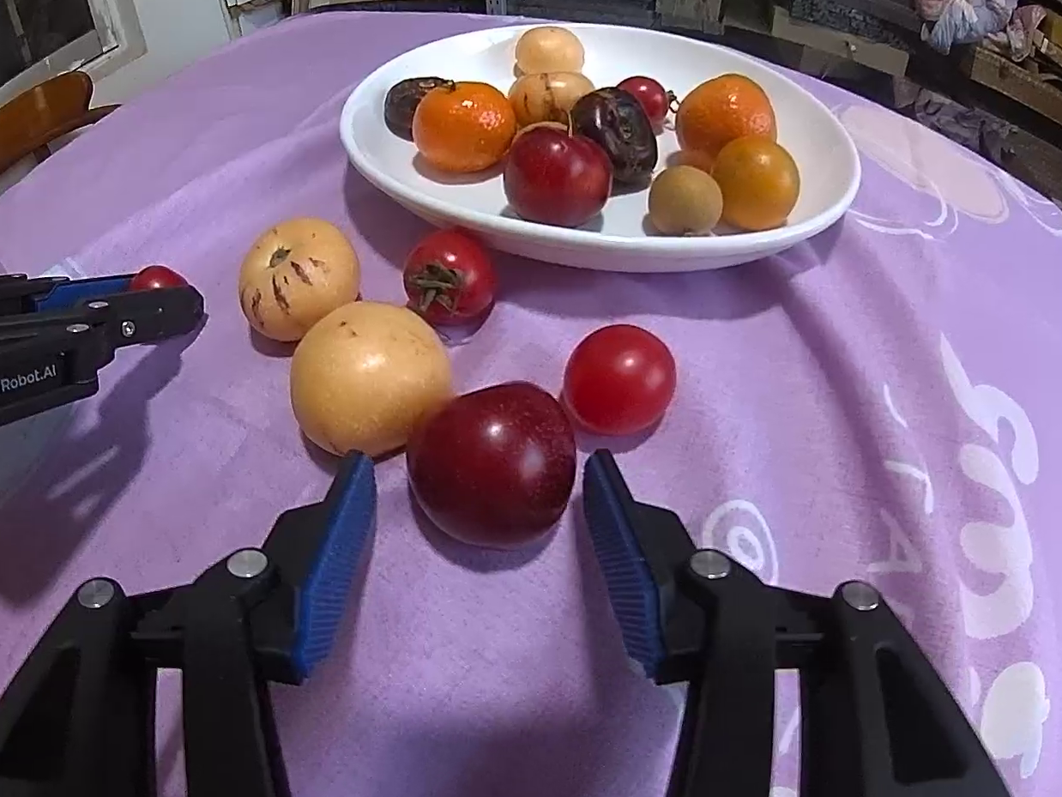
> Is a leftward move in the image the correct choice for getting from the round tomato near [619, 377] to the stemmed tomato near [450, 276]?
A. yes
B. no
A
> Suppose a cable pulls the dark red plum and the stemmed tomato near [450, 276] toward the lens at the same speed. Does the dark red plum arrive first?
A. no
B. yes
B
> Suppose a detector swapped the horizontal pixel positions of the round tomato near [619, 377] and the stemmed tomato near [450, 276], with x growing rightward. Would the x-value it gives the stemmed tomato near [450, 276] be too large or too small?
A. too large
B. too small
A
> After applying np.flipud to the image, which would appear higher, the dark red plum or the stemmed tomato near [450, 276]?
A. the dark red plum
B. the stemmed tomato
A
